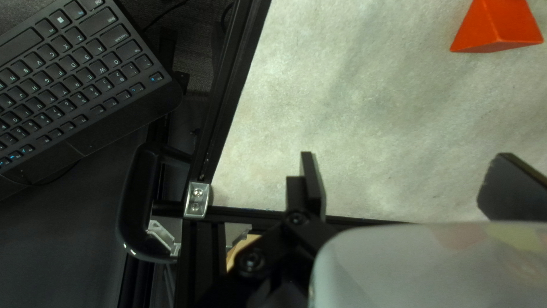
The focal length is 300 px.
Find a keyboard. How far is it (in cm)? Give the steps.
Location: (82, 68)
Opposite edges: (31, 17), (99, 147)
Span in pixels = √((99 - 31)² + (147 - 17)²) = 147 px
Real span ≈ 18.0 cm
Depth = focal length × real span / span in pixels = 300 × 18.0 / 147 = 36.7 cm
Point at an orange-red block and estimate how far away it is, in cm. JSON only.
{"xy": [498, 28], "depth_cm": 20.3}
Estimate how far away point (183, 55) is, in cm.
108.0
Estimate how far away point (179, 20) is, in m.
1.00
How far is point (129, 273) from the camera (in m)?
0.58
